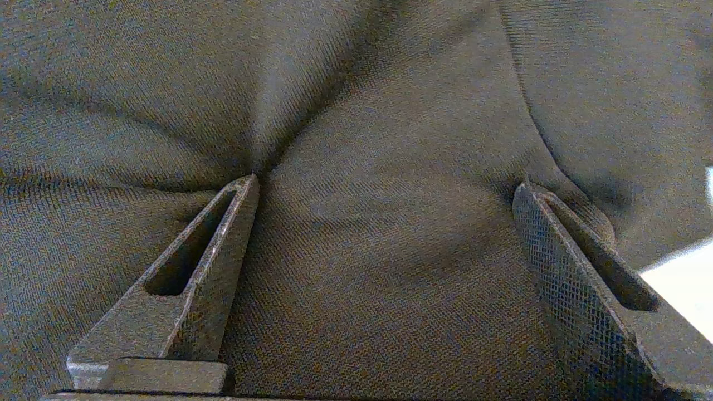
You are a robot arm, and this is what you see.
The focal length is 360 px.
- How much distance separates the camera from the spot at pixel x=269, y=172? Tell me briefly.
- 122 mm from the camera.
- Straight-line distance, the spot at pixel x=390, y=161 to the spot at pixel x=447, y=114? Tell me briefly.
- approx 26 mm
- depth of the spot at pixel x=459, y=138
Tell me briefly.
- The depth is 126 mm.
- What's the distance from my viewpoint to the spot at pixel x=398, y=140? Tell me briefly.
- Its depth is about 123 mm.
